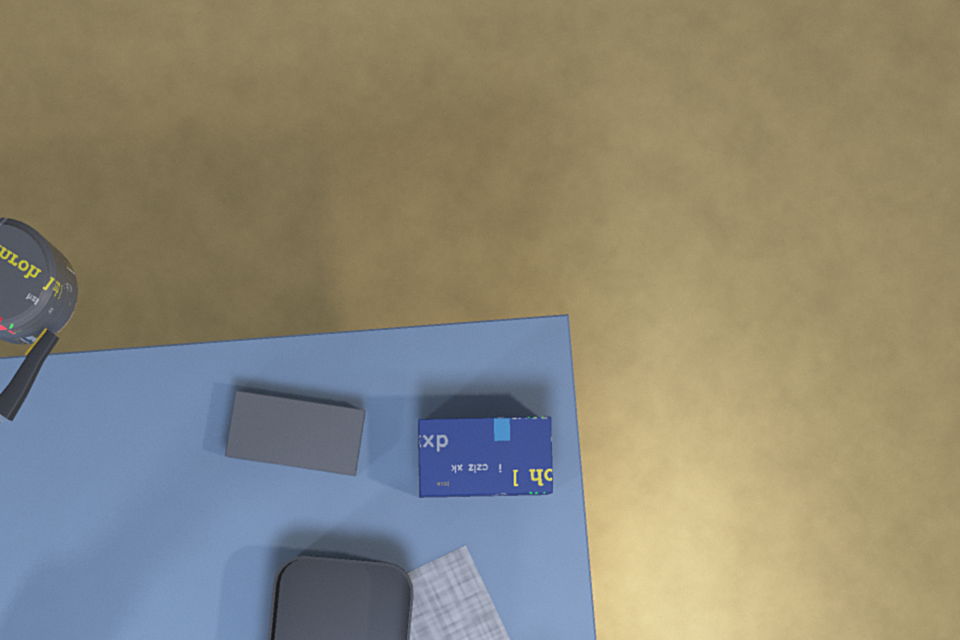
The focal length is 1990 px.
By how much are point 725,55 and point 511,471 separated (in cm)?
109.3

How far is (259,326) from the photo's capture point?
8.477 feet

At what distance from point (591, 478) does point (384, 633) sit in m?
0.847

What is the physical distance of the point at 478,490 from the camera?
1.711m

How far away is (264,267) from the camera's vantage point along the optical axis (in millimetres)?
2593

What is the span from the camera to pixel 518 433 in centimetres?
171.8

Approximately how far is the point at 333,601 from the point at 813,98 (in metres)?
1.182

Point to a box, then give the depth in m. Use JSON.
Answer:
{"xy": [295, 433], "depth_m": 1.758}

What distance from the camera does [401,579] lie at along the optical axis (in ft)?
5.814

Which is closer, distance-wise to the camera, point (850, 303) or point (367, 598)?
point (367, 598)

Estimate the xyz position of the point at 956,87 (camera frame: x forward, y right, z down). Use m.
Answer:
(2.655, 0.636, -0.310)

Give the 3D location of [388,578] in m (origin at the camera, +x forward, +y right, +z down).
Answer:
(1.772, -0.081, 0.230)

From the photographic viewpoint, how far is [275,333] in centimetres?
258.4

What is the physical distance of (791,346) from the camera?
2608 mm

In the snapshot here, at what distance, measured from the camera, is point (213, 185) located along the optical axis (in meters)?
2.602

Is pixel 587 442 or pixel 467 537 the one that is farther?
pixel 587 442

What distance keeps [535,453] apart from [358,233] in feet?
3.076
